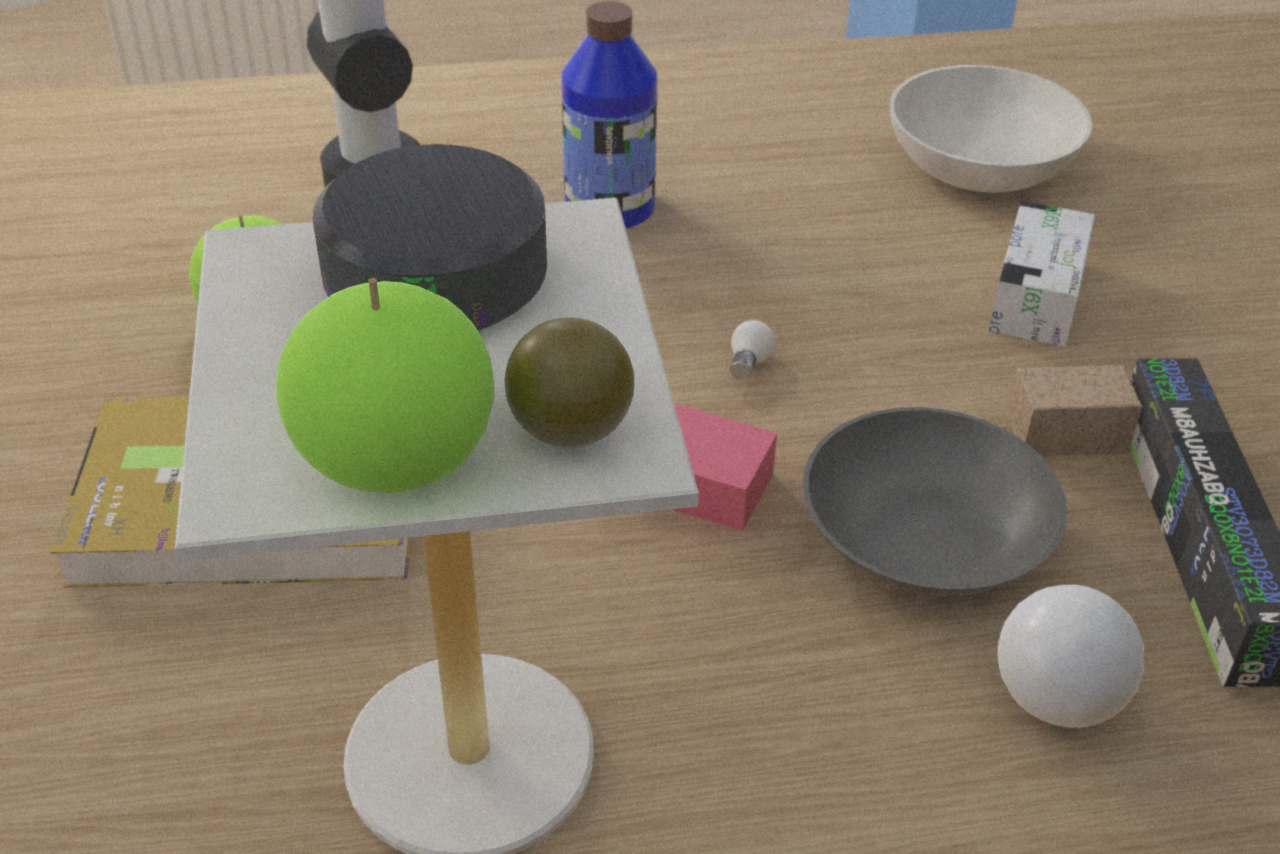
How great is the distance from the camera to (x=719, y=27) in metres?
3.12

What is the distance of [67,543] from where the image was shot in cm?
76.6

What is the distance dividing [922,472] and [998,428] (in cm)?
4.8

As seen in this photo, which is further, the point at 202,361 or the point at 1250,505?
the point at 1250,505

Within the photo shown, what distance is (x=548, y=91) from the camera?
3.863 feet

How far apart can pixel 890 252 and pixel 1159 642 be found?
0.36m

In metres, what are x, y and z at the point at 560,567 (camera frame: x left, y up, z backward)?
(0.042, -0.074, -0.794)

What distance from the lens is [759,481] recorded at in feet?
2.69

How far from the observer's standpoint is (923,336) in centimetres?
94.7

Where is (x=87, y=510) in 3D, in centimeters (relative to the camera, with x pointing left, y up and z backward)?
(28.9, -4.4, -78.5)

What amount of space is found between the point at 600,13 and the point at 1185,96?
50.8 cm

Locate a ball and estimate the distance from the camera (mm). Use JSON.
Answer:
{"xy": [1071, 656], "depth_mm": 677}

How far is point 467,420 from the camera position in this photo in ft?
1.50

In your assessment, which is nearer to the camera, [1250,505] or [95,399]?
[1250,505]

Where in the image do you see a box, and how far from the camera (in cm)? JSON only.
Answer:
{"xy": [1074, 409], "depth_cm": 84.0}

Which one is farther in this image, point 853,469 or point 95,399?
point 95,399

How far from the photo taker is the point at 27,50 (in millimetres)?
3013

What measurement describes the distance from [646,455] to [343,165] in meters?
0.60

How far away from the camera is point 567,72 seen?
980mm
